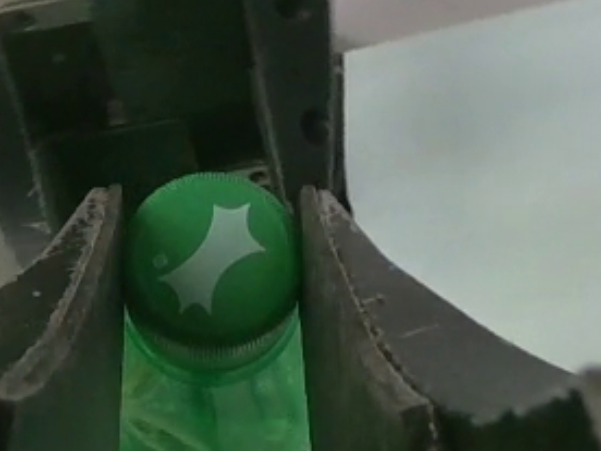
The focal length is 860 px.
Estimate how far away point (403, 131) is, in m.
0.725
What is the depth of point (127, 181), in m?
0.262
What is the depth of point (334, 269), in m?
0.104
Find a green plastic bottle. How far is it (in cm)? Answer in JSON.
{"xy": [212, 417], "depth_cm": 16.0}
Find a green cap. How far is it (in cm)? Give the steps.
Position in the image: (212, 264)
Endpoints: (212, 175), (212, 367)
Apparent size = 367 - 175 = 192 px
Real size ~ 3.3 cm
Depth = focal length * real size / apparent size = 860 * 3.3 / 192 = 14.8 cm
